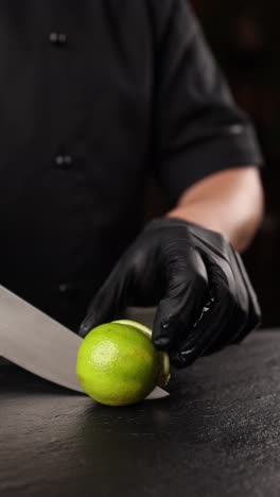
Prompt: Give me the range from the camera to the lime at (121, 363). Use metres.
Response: 0.699 metres

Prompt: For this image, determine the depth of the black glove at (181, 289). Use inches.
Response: 28.1 inches

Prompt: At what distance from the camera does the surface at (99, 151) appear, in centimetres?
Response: 101.4 centimetres

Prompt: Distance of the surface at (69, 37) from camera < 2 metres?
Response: Yep

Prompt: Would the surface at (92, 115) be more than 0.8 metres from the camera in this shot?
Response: Yep

